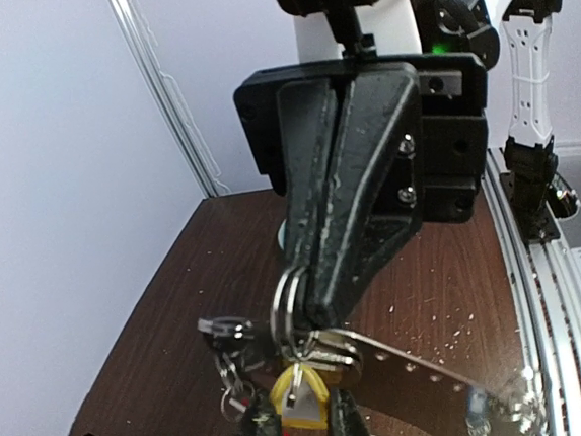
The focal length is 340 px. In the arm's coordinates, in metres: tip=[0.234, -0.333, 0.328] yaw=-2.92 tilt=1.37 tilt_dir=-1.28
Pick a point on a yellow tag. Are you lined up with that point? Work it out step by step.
Yellow tag: at (308, 412)
Going straight down, the gripper lands at: (302, 403)
Gap right in the picture ~ 0.006 m
Gap up in the picture ~ -0.009 m
Picture right, in the arm's axes = (cos(yaw), sin(yaw)) = (cos(-2.92), sin(-2.92)) = (-0.976, -0.220)
Picture up, in the arm's axes = (-sin(yaw), cos(yaw)) = (0.220, -0.976)
Move = gap right * picture right + gap up * picture up = 0.006 * (-0.976, -0.220) + (-0.009) * (0.220, -0.976) = (-0.008, 0.007) m
Goal = tip + move = (0.234, -0.333) + (-0.008, 0.007) = (0.226, -0.326) m
Length of the move = sqrt((-0.008)**2 + 0.007**2) = 0.011 m
Lined up (within 0.02 m)? 0.011 < 0.02, so yes
